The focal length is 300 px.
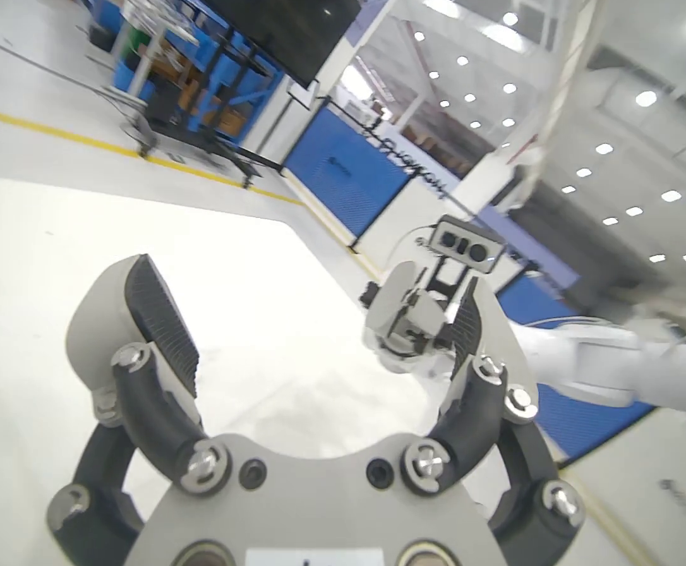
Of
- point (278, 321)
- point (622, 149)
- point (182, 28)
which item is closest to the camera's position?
point (278, 321)

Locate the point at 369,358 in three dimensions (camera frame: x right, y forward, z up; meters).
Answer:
(0.057, 0.663, -0.161)

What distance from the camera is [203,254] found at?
494mm

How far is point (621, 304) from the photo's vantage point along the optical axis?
5008mm

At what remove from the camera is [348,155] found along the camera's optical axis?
11.304 feet

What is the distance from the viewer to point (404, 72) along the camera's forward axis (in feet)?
18.938

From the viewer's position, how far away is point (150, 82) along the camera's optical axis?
247.8 centimetres

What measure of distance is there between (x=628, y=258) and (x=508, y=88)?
3.731m

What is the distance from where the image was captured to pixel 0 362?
21.4cm

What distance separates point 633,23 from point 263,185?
4.687 meters

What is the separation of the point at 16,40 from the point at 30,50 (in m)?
0.120

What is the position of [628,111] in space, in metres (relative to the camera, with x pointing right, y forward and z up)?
(3.943, 3.929, 2.343)

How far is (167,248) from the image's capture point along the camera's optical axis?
44.3 cm

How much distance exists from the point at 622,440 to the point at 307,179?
13.177ft

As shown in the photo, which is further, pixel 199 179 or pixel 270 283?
pixel 199 179

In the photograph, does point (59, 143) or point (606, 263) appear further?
point (606, 263)

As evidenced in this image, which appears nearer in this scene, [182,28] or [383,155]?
[182,28]

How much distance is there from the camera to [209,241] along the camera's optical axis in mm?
532

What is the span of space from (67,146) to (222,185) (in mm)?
1090

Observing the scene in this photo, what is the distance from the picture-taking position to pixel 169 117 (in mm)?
2059

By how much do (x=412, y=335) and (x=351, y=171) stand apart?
3.466 metres

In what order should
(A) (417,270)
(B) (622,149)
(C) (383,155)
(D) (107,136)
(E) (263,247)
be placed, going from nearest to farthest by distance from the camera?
(A) (417,270)
(E) (263,247)
(D) (107,136)
(C) (383,155)
(B) (622,149)

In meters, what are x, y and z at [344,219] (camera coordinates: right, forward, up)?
(0.019, 3.577, 0.755)
